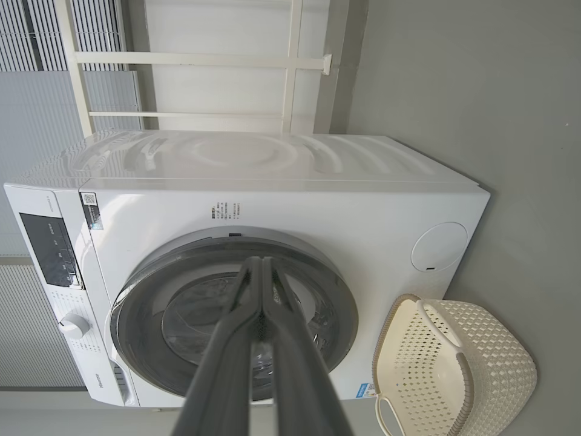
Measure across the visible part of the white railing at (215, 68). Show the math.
Real span ≈ 89.3 cm
Endpoints: (68, 68), (330, 68)
Span in pixels = 330 - 68 = 262 px
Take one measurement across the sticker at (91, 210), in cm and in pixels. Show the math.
Real span ≈ 6.1 cm
Endpoints: (87, 192), (96, 229)
Span in pixels = sqrt((96 - 87)^2 + (229 - 192)^2) = 38 px
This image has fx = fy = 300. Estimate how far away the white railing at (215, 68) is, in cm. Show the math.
Depth = focal length * real span / span in pixels = 300 * 89.3 / 262 = 102.3 cm
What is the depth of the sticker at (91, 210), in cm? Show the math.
Depth = focal length * real span / span in pixels = 300 * 6.1 / 38 = 48.2 cm
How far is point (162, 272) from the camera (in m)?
0.46
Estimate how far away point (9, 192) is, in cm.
45.6
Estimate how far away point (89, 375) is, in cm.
66.0
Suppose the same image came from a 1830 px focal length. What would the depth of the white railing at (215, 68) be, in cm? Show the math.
Depth = focal length * real span / span in pixels = 1830 * 89.3 / 262 = 623.7 cm
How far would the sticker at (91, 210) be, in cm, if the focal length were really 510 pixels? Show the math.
Depth = focal length * real span / span in pixels = 510 * 6.1 / 38 = 81.9 cm
